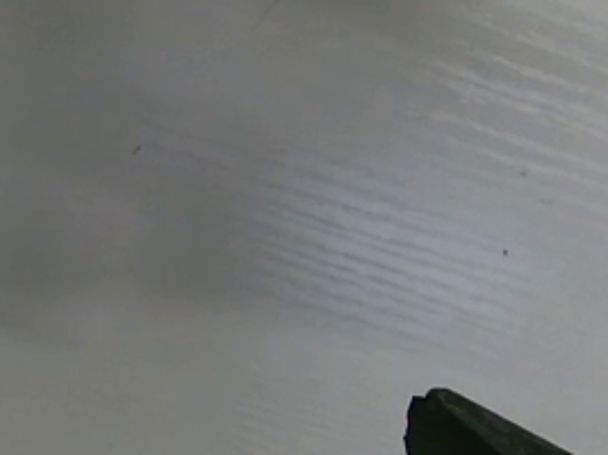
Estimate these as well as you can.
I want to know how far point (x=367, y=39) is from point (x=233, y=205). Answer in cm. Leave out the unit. 5.0
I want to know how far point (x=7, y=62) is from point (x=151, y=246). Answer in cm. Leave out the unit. 5.7
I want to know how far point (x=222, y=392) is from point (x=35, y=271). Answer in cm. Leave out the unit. 6.0
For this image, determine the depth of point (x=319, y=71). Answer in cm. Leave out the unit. 20.4
